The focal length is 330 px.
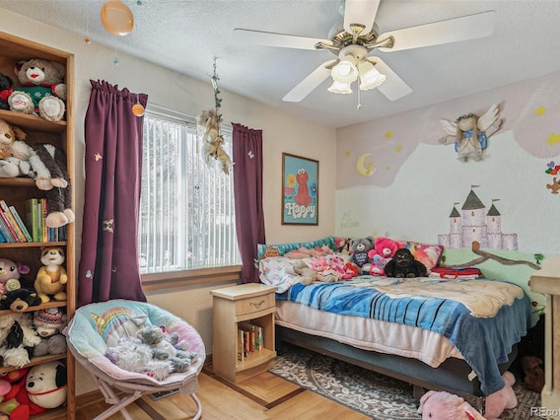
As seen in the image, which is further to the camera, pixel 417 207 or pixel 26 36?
pixel 417 207

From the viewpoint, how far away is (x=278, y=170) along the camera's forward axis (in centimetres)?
359

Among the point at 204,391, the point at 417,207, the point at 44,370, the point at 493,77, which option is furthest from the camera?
the point at 417,207

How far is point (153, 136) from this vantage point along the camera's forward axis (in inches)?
104

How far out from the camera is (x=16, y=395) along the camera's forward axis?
181 cm

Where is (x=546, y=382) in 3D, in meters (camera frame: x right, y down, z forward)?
(0.38, 0.24, 0.47)

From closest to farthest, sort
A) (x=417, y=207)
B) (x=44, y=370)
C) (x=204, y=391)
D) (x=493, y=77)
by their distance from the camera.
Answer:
(x=44, y=370)
(x=204, y=391)
(x=493, y=77)
(x=417, y=207)

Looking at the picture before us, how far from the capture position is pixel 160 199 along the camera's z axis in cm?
264

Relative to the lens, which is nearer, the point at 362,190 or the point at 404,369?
the point at 404,369

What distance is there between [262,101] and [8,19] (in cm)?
203

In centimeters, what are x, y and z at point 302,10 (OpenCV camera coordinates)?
(13, -116, 191)

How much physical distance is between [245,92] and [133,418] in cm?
272

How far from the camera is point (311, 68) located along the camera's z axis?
265 cm

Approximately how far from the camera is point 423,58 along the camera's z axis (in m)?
2.50

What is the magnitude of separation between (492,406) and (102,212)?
275cm

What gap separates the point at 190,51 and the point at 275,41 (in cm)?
90

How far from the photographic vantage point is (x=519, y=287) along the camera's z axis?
2.78 meters

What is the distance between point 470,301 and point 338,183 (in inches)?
96.9

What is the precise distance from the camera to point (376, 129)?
155 inches

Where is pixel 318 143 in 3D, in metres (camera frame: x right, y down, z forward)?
(0.49, -0.83, 4.12)

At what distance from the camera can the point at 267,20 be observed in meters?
2.01

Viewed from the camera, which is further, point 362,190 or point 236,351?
point 362,190

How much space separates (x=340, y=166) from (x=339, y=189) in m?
0.31
